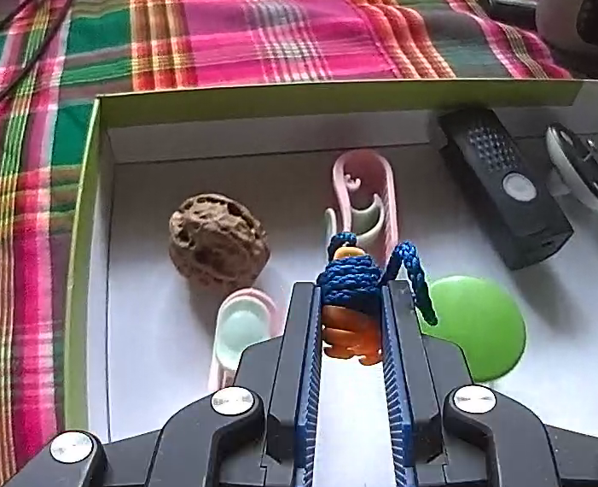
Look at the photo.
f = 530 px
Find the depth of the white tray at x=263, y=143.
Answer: ~0.200 m.
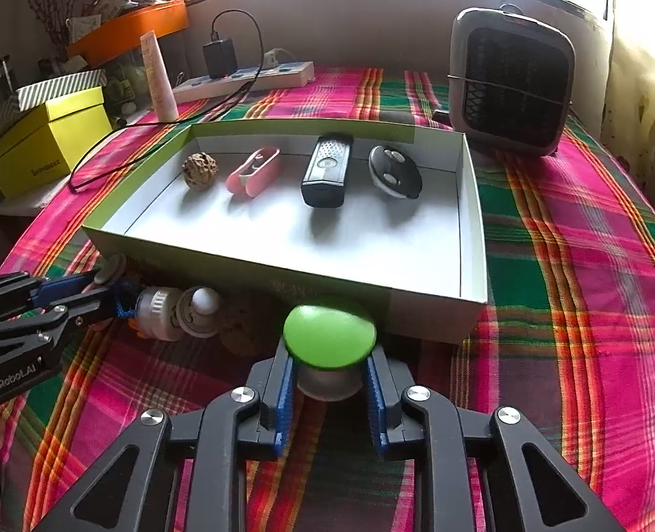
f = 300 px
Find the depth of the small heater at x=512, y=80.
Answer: ~0.182 m.
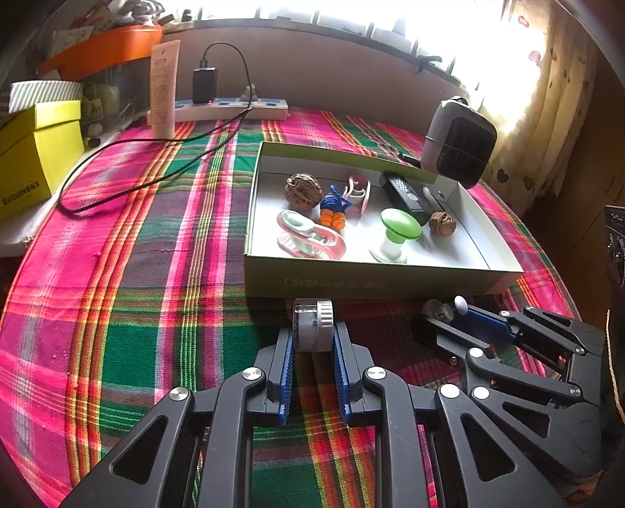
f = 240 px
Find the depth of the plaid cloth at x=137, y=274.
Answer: ~0.130 m.
